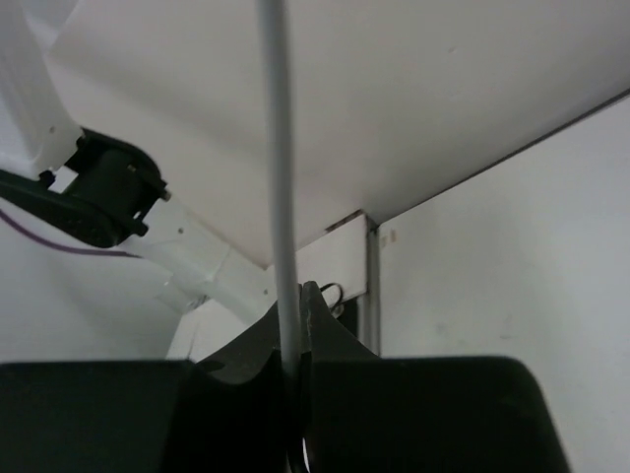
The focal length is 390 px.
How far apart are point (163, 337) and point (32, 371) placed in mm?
1371

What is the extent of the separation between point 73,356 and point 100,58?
1.154m

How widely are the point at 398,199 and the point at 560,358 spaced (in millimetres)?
432

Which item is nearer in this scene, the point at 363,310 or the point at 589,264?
the point at 589,264

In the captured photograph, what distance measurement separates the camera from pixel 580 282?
0.396m

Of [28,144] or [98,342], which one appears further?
[98,342]

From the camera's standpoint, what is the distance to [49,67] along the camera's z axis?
59.4 cm

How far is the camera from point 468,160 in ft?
2.219

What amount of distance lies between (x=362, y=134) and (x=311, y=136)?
0.087 m

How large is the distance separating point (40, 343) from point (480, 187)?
143.1 centimetres

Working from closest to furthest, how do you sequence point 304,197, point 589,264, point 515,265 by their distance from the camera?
1. point 589,264
2. point 515,265
3. point 304,197

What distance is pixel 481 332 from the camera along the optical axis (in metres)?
0.437

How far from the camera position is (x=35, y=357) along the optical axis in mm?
1337

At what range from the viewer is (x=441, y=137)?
0.651m

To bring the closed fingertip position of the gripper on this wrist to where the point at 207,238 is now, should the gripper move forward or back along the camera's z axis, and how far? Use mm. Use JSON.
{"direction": "forward", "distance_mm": 287}

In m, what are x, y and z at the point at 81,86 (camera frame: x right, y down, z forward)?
(-0.376, -0.244, 0.613)

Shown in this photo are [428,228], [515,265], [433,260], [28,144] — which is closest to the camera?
[28,144]

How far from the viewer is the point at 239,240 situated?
83.2 centimetres

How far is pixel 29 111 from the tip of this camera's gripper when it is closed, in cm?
30.4

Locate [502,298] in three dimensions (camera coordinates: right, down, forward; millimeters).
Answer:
(214, 67, 445)

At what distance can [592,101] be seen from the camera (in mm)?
591

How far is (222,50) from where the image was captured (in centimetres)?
55.7

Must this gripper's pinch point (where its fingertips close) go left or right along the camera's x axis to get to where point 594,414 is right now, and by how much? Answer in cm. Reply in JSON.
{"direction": "right", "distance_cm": 23.7}

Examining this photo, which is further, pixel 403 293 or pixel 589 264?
pixel 403 293

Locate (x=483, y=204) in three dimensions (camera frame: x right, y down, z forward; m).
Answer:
(0.239, -0.050, 0.555)

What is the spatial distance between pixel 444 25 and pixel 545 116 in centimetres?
22.7

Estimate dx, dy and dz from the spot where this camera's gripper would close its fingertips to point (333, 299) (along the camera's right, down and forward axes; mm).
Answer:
(32, 80, 501)
